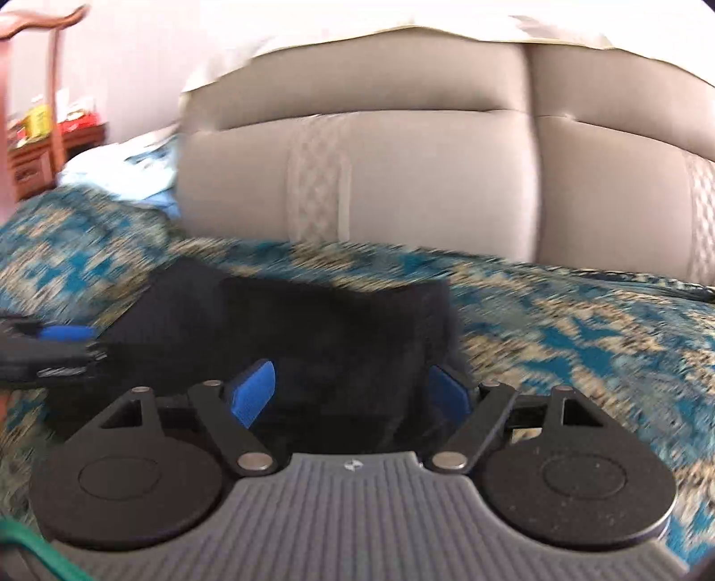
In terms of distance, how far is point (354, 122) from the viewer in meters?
0.460

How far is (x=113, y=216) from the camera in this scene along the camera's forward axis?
448 mm

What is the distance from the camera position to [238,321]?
0.887 ft

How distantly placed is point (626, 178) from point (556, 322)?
0.961 ft

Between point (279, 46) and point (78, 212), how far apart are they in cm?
45.8

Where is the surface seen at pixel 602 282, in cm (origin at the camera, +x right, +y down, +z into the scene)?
(32.6, -0.7, 35.3)

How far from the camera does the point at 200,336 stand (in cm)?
25.6

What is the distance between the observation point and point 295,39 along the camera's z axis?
0.460 m

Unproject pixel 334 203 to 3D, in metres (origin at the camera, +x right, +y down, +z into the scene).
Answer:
(-0.030, -0.121, 0.471)

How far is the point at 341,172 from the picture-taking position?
46.1 cm

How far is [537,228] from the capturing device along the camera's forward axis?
0.427 meters

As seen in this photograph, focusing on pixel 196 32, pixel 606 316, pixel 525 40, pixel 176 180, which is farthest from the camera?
pixel 196 32

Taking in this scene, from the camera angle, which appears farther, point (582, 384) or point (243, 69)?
point (243, 69)

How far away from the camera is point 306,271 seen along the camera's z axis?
1.398ft

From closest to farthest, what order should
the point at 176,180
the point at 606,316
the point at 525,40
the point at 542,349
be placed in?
1. the point at 542,349
2. the point at 606,316
3. the point at 525,40
4. the point at 176,180

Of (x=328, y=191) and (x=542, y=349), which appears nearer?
(x=542, y=349)

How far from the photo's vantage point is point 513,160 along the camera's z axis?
1.352 ft

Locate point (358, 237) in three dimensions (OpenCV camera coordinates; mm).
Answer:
(4, -72, 474)

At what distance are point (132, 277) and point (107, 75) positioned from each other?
1194mm

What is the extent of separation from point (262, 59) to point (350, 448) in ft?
2.036

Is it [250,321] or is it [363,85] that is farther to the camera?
[363,85]

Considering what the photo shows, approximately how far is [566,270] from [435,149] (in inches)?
9.83

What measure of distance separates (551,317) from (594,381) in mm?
96
